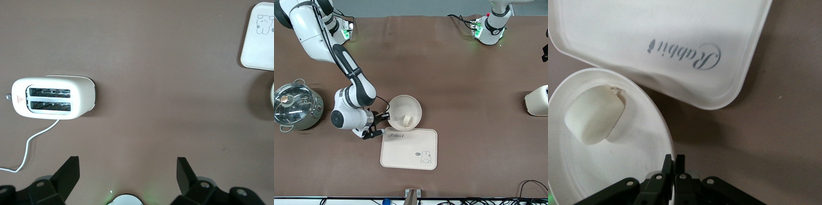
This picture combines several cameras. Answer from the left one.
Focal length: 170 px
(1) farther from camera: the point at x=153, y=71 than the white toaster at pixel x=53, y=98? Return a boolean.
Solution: true
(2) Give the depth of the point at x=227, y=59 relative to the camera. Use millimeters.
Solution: 615 millimeters
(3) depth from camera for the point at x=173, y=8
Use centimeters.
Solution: 59.0 centimeters
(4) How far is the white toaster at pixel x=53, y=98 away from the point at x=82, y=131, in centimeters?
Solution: 21.8 centimeters
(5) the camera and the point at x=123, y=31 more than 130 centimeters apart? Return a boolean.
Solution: false
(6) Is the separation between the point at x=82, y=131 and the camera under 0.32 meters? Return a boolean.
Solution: false
